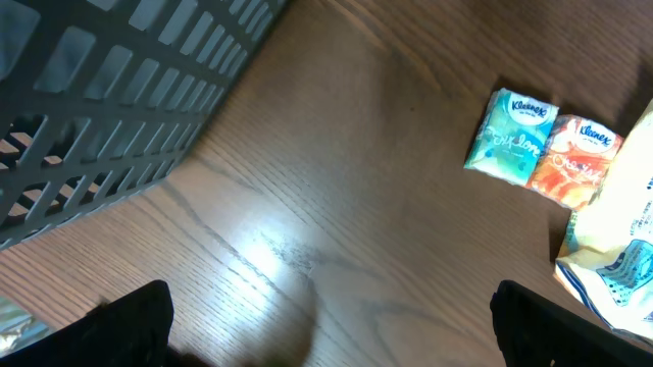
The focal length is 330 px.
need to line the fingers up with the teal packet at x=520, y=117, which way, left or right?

It's right for the teal packet at x=520, y=117.

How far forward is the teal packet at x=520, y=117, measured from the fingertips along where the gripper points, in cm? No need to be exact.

21 cm in the pointing direction.

